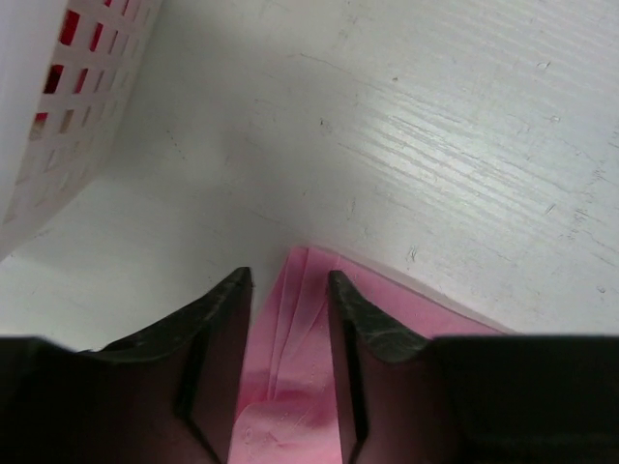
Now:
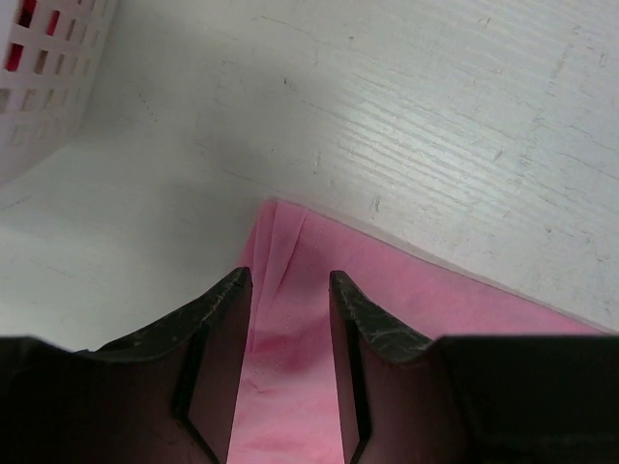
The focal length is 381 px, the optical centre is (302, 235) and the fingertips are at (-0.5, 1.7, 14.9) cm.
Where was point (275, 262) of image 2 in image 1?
[303, 309]
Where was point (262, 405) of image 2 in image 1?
[282, 457]
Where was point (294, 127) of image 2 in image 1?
[328, 170]
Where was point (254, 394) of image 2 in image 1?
[275, 447]
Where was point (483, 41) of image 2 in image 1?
[540, 86]
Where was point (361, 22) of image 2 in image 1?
[406, 63]
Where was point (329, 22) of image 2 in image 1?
[371, 62]
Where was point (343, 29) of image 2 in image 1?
[387, 69]
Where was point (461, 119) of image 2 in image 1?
[512, 169]
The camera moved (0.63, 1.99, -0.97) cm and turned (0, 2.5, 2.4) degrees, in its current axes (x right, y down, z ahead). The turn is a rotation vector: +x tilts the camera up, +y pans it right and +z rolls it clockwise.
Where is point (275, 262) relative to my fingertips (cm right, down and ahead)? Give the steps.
Same point in image 1: (303, 309)
Lens distortion: small
Corrected for the turn = (303, 309) rotated by (0, -2.5, -2.4) degrees = (289, 309)
Disparity in y = 309 − 262 = 47 px
Pixels from centre = 309 − 235 = 74 px
Depth = (focal length × move down − pixels from centre × move ahead) ÷ disparity = (381 × 1.99 − 74 × (-0.97)) ÷ 47 = (758.19 − (-71.78)) ÷ 47 = 829.97 ÷ 47 = 17.7 cm
Right of the camera = (x − centre x) × depth ÷ focal length = (275 − 302) × 17.7 ÷ 381 = -1.3 cm
Down from the camera = (y − centre y) × depth ÷ focal length = (262 − 235) × 17.7 ÷ 381 = 1.3 cm
Offset = (right, down, depth) − fingertips = (-1.3, 1.3, 17.7) − (-0.5, 1.7, 14.9) = (-0.8, -0.4, 2.8) cm
Is that point where the fingertips would close? no
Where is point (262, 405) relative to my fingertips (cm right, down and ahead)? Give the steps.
Same point in image 1: (282, 457)
Lens distortion: small
Corrected for the turn = (282, 457) rotated by (0, -2.5, -2.4) degrees = (275, 459)
Disparity in y = 459 − 405 = 54 px
Pixels from centre = 459 − 235 = 224 px
Depth = (focal length × move down − pixels from centre × move ahead) ÷ disparity = (381 × 1.99 − 224 × (-0.97)) ÷ 54 = (758.19 − (-217.28)) ÷ 54 = 975.47 ÷ 54 = 18.1 cm
Right of the camera = (x − centre x) × depth ÷ focal length = (262 − 302) × 18.1 ÷ 381 = -1.9 cm
Down from the camera = (y − centre y) × depth ÷ focal length = (405 − 235) × 18.1 ÷ 381 = 8.1 cm
Offset = (right, down, depth) − fingertips = (-1.9, 8.1, 18.1) − (-0.5, 1.7, 14.9) = (-1.4, 6.4, 3.2) cm
Is that point where the fingertips would close? no
